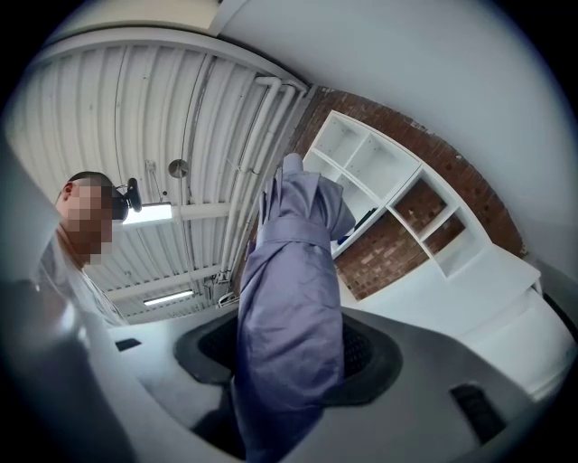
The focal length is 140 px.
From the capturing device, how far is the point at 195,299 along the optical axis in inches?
133.26

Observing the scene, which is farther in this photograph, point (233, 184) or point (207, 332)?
point (233, 184)

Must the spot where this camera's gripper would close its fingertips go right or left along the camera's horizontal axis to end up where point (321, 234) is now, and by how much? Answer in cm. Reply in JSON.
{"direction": "right", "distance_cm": 3.0}

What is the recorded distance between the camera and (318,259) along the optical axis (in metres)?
0.092

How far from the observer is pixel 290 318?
0.075 m

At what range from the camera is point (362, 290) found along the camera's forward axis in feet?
3.436

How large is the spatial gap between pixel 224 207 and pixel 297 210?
2.125 m

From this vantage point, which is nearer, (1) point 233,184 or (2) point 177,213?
(2) point 177,213

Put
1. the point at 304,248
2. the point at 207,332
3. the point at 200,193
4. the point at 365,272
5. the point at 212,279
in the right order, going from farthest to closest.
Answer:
1. the point at 212,279
2. the point at 200,193
3. the point at 365,272
4. the point at 304,248
5. the point at 207,332

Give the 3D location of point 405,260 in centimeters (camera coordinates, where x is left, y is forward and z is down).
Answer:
(-81.0, 78.3, 17.8)

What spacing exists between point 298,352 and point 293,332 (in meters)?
0.013

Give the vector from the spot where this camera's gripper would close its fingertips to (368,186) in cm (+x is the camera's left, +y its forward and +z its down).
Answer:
(-55.5, 73.3, -39.3)

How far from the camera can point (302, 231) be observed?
95 millimetres

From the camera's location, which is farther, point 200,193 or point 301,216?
point 200,193

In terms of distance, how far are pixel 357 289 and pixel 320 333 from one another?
1238 mm

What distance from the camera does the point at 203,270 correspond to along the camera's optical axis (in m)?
2.711

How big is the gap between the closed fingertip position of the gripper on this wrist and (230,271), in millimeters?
3138

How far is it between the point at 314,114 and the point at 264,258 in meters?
1.608

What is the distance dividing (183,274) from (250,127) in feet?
9.875

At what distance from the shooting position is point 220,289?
3.471m

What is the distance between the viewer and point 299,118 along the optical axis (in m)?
1.216

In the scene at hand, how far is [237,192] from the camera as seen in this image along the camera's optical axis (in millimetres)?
1524

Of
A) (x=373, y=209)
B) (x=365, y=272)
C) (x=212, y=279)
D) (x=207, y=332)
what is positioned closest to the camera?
(x=207, y=332)

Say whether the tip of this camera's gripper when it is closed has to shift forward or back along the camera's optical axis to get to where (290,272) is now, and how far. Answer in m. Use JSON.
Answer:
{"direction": "back", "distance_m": 0.021}

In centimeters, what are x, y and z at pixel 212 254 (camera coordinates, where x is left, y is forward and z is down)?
(167.3, 270.1, 41.1)

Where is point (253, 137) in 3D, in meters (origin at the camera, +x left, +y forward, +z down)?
(0.353, 1.121, -0.950)

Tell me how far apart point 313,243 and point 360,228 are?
29.01 inches
